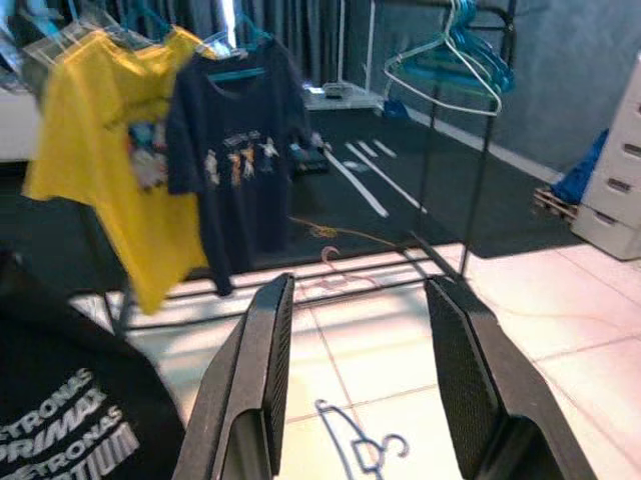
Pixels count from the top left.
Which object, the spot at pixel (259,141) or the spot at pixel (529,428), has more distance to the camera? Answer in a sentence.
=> Between the spot at pixel (529,428) and the spot at pixel (259,141), the one that lies farther from the camera is the spot at pixel (259,141).
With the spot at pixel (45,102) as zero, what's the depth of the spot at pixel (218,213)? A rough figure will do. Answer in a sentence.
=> The spot at pixel (218,213) is more remote from the camera than the spot at pixel (45,102) by 22cm.
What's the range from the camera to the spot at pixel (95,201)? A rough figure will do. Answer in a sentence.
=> The distance from the camera to the spot at pixel (95,201) is 74cm.
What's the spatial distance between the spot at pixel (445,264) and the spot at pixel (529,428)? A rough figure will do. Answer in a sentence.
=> The spot at pixel (445,264) and the spot at pixel (529,428) sit about 128cm from each other.
